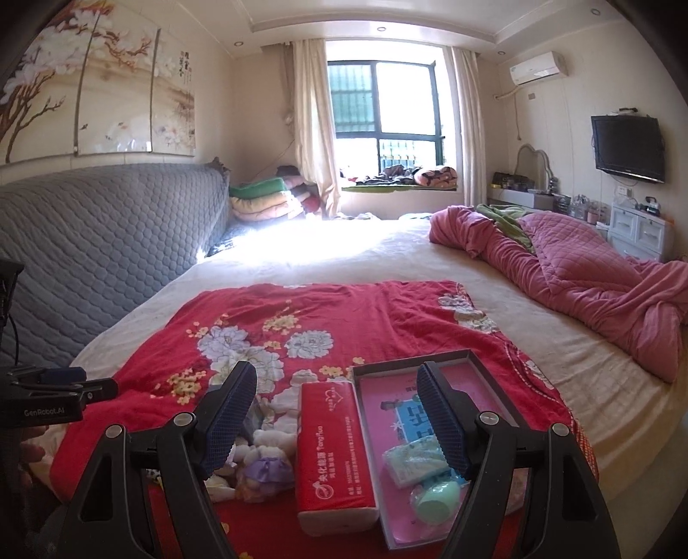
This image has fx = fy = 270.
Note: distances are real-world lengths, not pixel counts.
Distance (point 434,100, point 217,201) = 3.4 metres
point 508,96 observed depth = 2.2 metres
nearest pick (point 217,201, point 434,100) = point 217,201
